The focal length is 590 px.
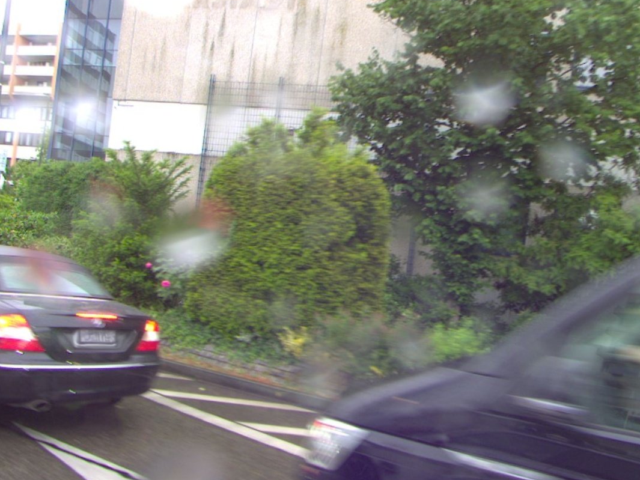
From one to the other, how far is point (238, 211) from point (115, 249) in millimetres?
3179

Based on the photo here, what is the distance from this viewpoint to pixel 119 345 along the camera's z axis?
5.04 meters

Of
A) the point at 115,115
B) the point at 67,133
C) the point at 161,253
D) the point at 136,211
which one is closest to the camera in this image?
the point at 161,253

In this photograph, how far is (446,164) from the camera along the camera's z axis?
43.3ft

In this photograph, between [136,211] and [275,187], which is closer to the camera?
[275,187]

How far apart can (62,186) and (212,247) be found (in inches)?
525

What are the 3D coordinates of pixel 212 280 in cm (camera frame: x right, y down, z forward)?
(-163, 59, 901)

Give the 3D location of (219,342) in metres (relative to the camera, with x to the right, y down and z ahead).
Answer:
(-1.51, 1.49, 8.86)

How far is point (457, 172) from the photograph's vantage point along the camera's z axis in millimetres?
13248

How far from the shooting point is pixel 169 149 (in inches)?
810

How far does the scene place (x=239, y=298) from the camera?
8660mm

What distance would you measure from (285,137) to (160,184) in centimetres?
338

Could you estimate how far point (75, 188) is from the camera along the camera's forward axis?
760 inches

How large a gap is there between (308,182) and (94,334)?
409 cm

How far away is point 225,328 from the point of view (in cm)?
886

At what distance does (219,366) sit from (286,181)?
8.91 ft

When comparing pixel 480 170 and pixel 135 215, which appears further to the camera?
pixel 480 170

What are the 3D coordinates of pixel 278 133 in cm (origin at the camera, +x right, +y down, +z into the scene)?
(-61, -151, 886)

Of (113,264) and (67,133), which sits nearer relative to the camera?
(113,264)

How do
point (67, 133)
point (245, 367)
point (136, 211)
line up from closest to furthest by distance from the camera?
point (245, 367) → point (136, 211) → point (67, 133)

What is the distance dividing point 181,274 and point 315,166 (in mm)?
4507

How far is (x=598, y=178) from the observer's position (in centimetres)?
1454

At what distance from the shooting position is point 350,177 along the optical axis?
28.2 feet
